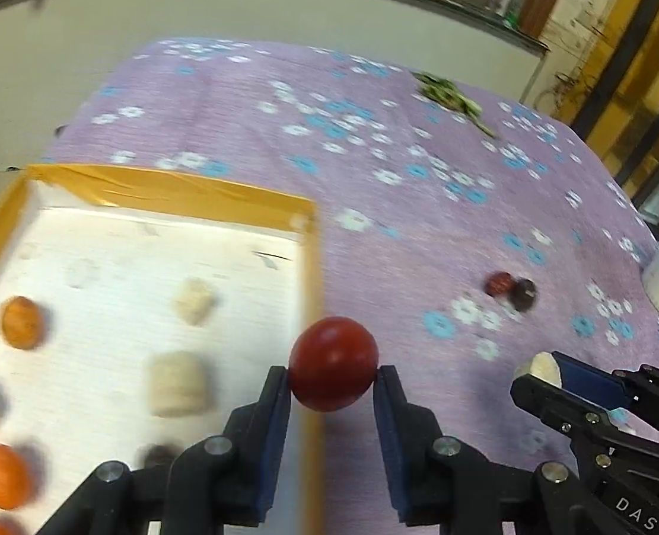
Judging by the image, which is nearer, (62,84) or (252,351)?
(252,351)

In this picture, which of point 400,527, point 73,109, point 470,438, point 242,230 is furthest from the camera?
point 73,109

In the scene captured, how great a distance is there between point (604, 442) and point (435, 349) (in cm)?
14.3

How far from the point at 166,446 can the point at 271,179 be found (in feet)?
0.753

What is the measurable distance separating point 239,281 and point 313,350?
0.139 m

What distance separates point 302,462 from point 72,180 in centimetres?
24.4

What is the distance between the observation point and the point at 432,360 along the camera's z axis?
23.4 centimetres

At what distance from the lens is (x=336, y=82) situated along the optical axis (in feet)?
1.559

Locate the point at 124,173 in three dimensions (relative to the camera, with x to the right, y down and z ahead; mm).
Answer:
(-142, -66, 220)

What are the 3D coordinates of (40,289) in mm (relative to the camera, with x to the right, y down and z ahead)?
(-193, 12, 187)

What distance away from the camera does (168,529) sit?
0.048 m

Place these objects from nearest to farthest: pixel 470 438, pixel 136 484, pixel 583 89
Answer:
pixel 136 484, pixel 470 438, pixel 583 89

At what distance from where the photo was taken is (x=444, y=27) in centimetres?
103.2

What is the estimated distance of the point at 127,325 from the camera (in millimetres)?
195

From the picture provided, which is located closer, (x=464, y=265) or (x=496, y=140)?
(x=464, y=265)

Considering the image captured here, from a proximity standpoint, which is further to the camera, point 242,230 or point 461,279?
point 461,279

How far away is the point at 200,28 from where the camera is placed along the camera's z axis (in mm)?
951

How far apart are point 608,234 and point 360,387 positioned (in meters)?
0.508

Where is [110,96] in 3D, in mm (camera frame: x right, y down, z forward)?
(-262, -209, 347)

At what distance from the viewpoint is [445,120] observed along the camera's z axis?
480 millimetres

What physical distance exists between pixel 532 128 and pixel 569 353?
0.499 meters

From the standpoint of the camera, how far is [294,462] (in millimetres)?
174

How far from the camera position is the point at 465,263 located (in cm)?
29.9
